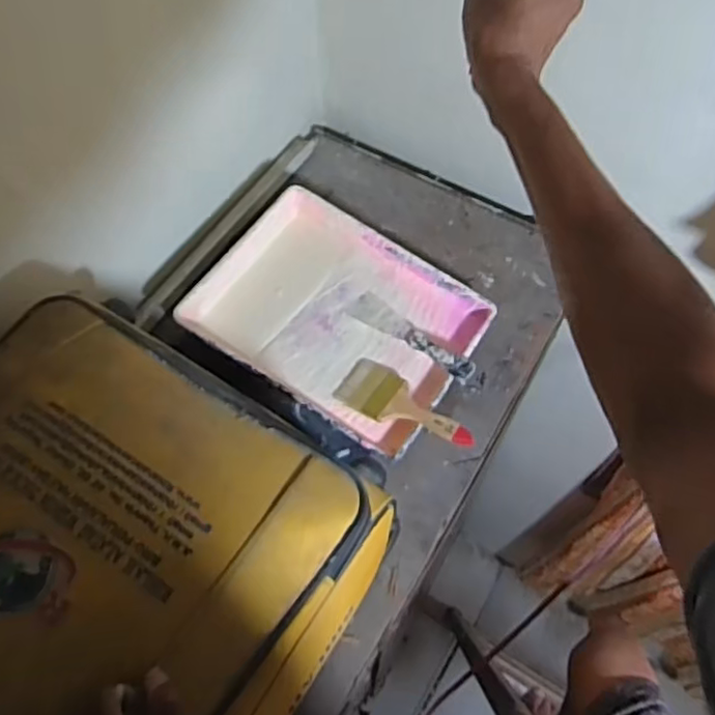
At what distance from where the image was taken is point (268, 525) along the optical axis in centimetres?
56.9

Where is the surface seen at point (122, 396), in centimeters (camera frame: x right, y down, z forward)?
(-21.9, 3.6, 62.5)

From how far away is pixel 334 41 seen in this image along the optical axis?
3.510ft

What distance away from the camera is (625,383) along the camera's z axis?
0.349 metres

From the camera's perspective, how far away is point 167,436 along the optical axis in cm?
60.4

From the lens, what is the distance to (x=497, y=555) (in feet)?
8.542

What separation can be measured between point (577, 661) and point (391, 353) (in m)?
0.446

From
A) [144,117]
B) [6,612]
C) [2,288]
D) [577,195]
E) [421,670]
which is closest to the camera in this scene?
[577,195]

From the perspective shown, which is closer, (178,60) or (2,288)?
(2,288)

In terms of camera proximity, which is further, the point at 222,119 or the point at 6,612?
the point at 222,119

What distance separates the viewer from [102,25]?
72.5 cm

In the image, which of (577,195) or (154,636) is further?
(154,636)

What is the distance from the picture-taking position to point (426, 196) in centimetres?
111.1

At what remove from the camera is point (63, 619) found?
20.32 inches

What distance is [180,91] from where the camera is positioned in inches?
34.95

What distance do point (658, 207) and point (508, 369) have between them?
0.310 m

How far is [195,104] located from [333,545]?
65.0cm

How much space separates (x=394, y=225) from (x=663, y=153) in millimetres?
404

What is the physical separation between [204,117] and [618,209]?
2.425 feet

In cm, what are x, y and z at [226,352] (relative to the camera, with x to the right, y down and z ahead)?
(-17.3, -0.6, 88.6)

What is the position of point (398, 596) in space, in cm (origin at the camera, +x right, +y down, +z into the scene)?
(4.9, 28.8, 80.8)

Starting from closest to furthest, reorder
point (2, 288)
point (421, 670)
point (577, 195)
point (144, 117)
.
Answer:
point (577, 195), point (2, 288), point (144, 117), point (421, 670)
